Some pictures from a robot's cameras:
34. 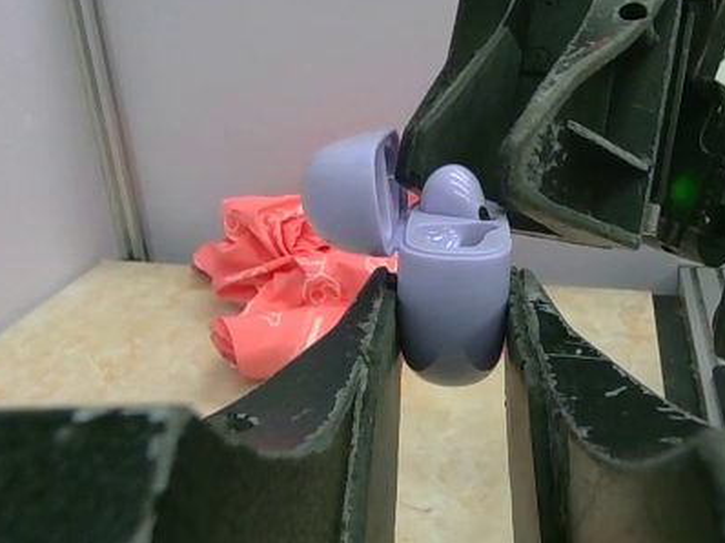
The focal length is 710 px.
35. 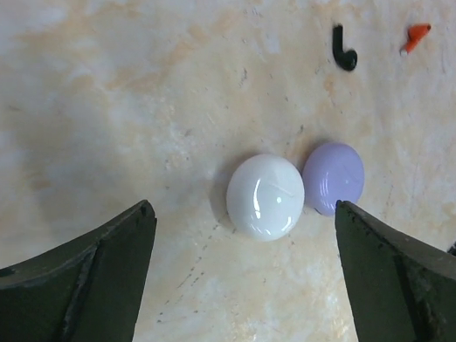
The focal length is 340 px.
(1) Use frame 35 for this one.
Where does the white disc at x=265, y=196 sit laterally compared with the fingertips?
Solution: Right: 10 mm
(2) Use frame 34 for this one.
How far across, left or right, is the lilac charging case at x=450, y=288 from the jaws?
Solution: Left: 1 mm
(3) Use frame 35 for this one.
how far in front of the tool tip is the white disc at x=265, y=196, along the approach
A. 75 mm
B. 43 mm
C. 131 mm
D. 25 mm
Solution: D
